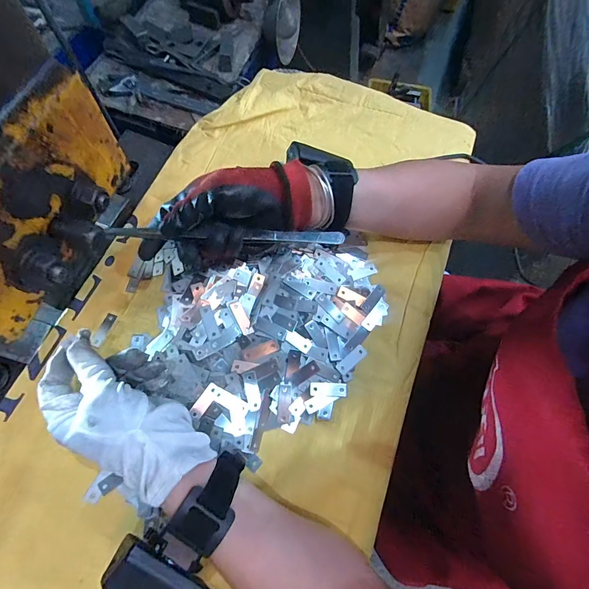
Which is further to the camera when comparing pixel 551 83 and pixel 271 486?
pixel 551 83

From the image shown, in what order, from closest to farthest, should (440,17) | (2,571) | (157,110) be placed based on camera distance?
(2,571)
(157,110)
(440,17)

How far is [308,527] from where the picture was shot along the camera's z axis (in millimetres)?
261

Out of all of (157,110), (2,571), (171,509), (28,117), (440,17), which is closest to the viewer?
(28,117)

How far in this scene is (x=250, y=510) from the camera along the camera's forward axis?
241mm

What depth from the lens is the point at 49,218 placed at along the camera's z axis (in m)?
0.230

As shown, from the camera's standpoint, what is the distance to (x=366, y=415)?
1.038 ft

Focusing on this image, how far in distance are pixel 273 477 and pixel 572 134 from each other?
818mm

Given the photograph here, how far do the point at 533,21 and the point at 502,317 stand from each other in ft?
2.957

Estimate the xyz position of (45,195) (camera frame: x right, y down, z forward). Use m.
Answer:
(-0.163, -0.064, 0.223)

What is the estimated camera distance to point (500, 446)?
25.5 cm

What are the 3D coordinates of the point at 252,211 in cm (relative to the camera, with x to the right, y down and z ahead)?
(-3.8, -7.4, 30.6)

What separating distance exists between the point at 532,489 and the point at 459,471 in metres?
0.222

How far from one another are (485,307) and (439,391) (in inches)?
5.21

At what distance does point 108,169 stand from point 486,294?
18.39 inches

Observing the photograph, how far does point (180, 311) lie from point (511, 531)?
31.6 centimetres

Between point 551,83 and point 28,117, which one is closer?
point 28,117

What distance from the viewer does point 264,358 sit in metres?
0.328

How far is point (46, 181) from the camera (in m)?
0.222

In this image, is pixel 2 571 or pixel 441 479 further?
pixel 441 479

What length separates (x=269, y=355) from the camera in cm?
32.9

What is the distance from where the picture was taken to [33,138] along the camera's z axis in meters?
0.202

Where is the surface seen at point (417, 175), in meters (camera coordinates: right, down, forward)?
(0.121, -0.117, 0.335)
